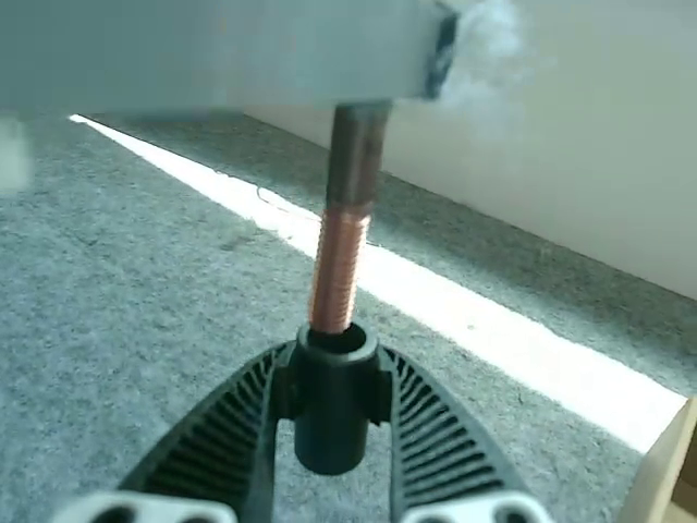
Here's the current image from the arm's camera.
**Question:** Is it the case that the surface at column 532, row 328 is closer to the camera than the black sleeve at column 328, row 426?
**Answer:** No

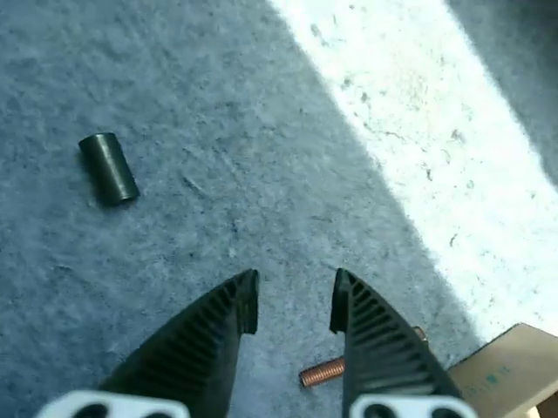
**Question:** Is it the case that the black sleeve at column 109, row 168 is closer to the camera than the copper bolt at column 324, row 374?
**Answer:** Yes

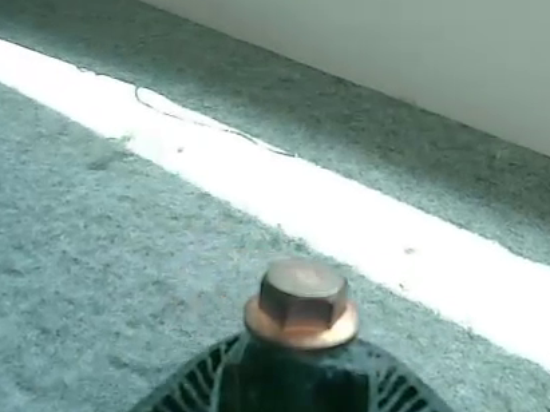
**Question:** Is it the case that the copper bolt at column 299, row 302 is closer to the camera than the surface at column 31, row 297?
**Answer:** Yes

